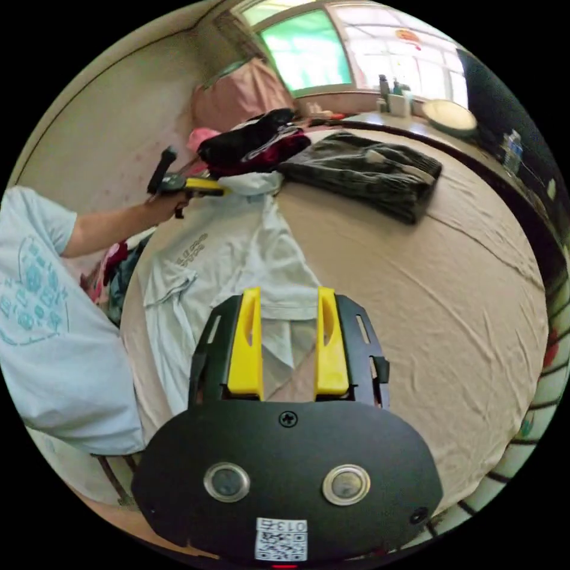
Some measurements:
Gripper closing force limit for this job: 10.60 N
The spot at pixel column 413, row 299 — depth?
approximately 7.5 inches

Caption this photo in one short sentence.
A person and a black and yellow gripper handle clothes on a bed.

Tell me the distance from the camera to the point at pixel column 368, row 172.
approximately 10.1 inches

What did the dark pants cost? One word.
Unknown

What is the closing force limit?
10.60 N

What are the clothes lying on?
A beige bed sheet

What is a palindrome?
A palindrome is a word or phrase that reads the same forwards and backwards.

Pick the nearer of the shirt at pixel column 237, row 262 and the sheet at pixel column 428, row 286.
the sheet

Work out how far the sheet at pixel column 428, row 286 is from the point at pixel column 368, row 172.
approximately 9.1 inches

